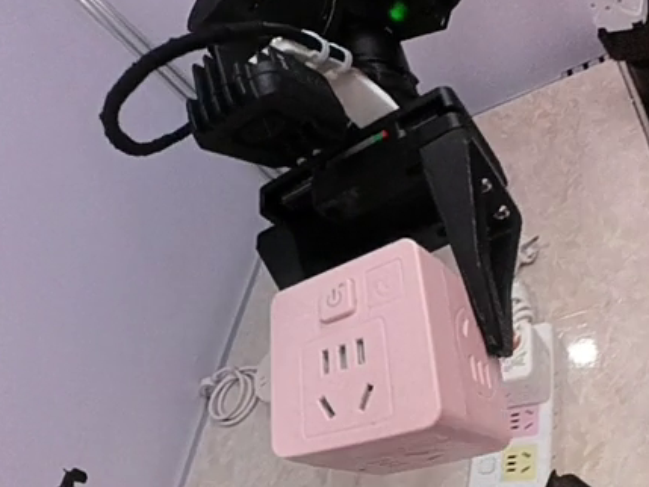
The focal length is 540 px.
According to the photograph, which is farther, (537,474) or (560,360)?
(560,360)

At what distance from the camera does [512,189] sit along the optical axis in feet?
2.259

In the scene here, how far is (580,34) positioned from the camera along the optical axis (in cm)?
78.0

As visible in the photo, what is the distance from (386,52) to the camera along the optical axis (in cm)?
25.7

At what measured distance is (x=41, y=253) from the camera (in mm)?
714

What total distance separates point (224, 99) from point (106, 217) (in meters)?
0.737

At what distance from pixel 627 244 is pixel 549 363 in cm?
17.2

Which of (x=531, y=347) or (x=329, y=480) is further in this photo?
(x=329, y=480)

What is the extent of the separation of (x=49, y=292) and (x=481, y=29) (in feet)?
2.624

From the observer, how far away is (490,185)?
197mm

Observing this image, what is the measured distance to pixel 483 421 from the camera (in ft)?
0.487

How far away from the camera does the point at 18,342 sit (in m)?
0.650

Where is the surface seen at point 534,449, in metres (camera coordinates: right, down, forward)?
(0.185, 0.180, 0.421)

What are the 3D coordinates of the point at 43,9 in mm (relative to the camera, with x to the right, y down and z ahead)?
(-508, -428, 815)

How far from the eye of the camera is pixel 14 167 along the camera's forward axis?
0.713 meters

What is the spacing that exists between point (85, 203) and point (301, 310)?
730 mm

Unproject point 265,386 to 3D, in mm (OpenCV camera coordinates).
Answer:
(-84, 206, 748)

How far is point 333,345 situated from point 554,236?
0.509 m

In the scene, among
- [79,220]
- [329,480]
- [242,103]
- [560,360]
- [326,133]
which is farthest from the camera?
[79,220]

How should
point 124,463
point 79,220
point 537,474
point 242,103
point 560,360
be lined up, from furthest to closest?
1. point 79,220
2. point 124,463
3. point 560,360
4. point 537,474
5. point 242,103

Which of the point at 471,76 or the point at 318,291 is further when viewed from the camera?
the point at 471,76

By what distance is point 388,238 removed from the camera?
23.6 cm

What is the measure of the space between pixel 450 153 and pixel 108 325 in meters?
0.708
